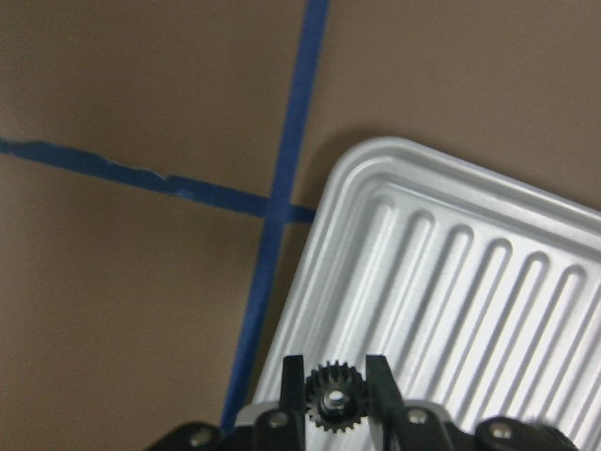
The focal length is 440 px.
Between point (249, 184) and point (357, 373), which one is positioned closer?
point (357, 373)

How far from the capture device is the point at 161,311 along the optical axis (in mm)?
212

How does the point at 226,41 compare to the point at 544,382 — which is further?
the point at 544,382

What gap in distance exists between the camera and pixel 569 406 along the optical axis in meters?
0.225

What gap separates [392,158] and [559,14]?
9.9 cm

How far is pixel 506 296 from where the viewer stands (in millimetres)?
214

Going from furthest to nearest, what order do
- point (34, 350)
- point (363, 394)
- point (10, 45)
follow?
point (34, 350)
point (10, 45)
point (363, 394)

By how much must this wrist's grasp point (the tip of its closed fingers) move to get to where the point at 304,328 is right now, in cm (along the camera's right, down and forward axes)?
(-1.1, -0.8, 5.3)

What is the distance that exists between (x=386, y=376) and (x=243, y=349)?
0.100 m

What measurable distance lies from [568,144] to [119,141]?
208mm

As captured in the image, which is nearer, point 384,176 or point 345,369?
point 345,369

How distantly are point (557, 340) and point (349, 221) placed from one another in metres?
0.122

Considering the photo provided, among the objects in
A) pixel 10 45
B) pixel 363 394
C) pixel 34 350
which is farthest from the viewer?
pixel 34 350

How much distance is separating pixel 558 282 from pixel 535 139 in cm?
7.1

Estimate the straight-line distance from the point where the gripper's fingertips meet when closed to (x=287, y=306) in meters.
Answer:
0.054

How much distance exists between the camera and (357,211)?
204 mm

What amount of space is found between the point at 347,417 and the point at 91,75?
17.6 cm

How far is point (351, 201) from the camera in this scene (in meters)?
0.203

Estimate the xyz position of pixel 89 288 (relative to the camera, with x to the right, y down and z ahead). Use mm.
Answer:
(-102, 30, 210)

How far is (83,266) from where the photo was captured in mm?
208

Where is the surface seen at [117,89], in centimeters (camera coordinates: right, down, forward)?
(-8.2, -6.1, 19.5)

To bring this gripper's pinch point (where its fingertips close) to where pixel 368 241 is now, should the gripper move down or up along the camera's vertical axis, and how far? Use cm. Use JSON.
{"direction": "up", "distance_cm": 5.0}

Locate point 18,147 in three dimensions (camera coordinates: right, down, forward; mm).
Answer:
(-129, -36, 198)

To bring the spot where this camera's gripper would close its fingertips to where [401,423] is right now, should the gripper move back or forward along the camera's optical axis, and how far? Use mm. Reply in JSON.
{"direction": "back", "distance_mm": 55}

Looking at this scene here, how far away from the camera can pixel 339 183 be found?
195 mm

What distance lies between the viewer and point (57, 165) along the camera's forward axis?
0.200 m

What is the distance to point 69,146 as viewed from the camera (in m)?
0.199
